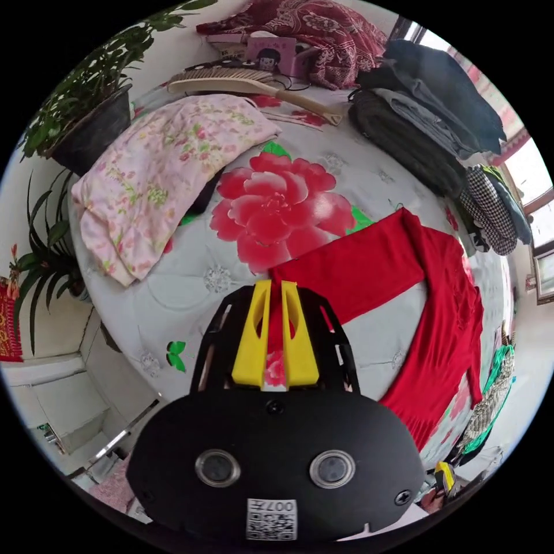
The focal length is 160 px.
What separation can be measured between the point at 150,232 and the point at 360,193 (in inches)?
12.51

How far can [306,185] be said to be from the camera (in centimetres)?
21.9

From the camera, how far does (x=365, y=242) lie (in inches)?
8.42

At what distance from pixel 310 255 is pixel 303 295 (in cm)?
10.8

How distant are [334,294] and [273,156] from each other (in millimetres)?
237

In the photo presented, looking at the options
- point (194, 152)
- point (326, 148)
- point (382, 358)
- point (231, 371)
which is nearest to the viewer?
point (231, 371)

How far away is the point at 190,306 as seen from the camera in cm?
17.5

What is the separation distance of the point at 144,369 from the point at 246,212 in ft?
0.832

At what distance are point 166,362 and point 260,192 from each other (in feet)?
0.848

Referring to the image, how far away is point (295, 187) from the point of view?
0.216 metres

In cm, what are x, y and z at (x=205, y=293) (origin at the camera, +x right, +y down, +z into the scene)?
(-8.6, 1.4, 18.1)

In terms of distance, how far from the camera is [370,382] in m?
0.189

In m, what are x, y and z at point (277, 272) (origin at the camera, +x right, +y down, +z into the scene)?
(-0.001, -0.011, 0.193)

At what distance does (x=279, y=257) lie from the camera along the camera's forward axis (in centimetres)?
19.9

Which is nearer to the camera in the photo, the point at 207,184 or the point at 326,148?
the point at 207,184

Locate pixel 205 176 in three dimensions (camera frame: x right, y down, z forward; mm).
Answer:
(-89, -126, 161)

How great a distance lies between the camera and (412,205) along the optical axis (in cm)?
25.3

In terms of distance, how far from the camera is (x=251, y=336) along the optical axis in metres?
0.078

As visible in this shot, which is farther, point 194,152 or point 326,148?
point 326,148

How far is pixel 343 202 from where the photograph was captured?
0.729 feet

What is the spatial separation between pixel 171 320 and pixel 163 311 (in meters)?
0.016

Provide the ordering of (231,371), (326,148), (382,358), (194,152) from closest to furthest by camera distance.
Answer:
(231,371) → (194,152) → (382,358) → (326,148)

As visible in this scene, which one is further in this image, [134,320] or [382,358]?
[382,358]
